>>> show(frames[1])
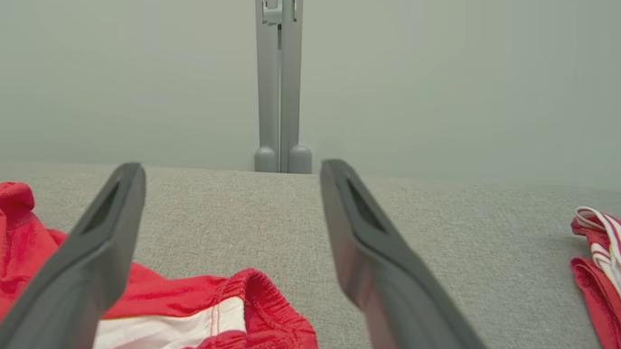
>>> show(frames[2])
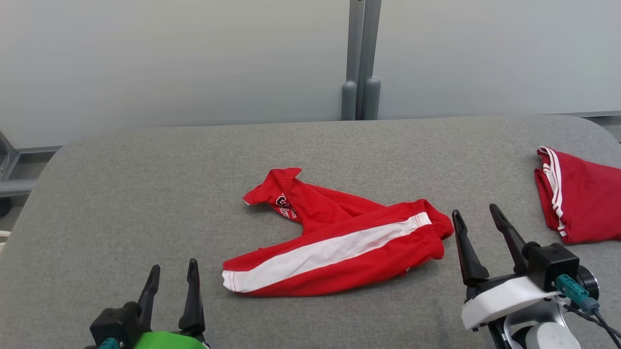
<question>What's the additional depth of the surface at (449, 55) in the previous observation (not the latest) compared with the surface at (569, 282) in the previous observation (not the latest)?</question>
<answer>38.1 centimetres.</answer>
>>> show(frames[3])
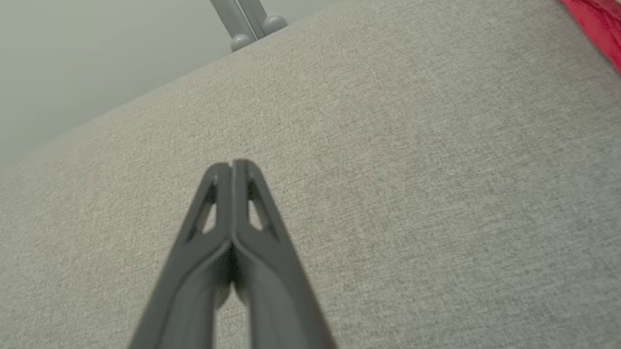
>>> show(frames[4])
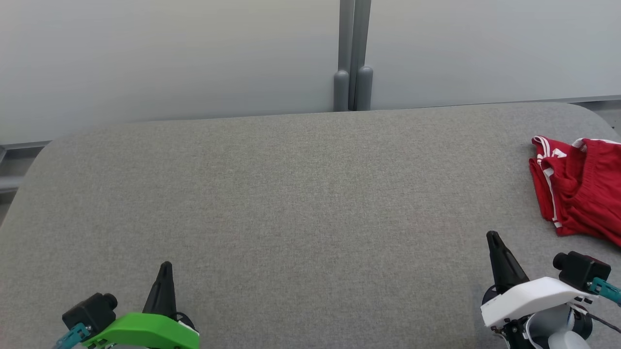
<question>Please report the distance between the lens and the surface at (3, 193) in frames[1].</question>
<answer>29.2 centimetres.</answer>
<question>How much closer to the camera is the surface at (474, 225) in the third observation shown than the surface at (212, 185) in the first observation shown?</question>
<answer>23.4 centimetres.</answer>
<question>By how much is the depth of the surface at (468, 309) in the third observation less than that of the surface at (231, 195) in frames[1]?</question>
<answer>24.2 centimetres.</answer>
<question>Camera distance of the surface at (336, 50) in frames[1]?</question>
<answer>72.1 centimetres.</answer>
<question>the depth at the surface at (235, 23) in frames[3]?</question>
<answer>71.6 centimetres.</answer>
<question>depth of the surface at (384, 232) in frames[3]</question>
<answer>21.8 centimetres.</answer>
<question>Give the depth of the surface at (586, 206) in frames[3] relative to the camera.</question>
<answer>19.7 centimetres.</answer>
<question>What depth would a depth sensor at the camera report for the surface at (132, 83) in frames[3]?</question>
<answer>74.3 centimetres.</answer>
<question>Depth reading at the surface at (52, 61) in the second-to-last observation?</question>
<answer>68.1 centimetres.</answer>
